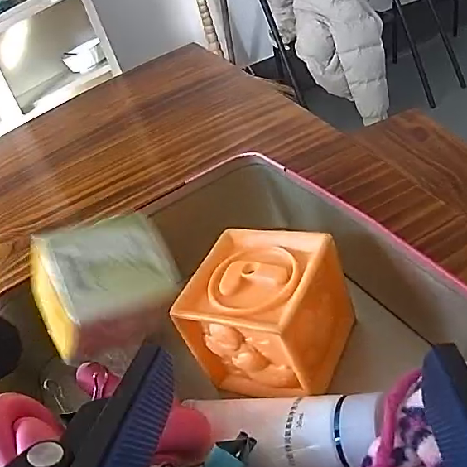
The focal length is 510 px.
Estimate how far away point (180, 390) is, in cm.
23.6
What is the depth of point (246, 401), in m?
0.192
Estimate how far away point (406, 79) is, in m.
2.220
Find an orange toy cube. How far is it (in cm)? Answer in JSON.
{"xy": [262, 315], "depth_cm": 19.0}
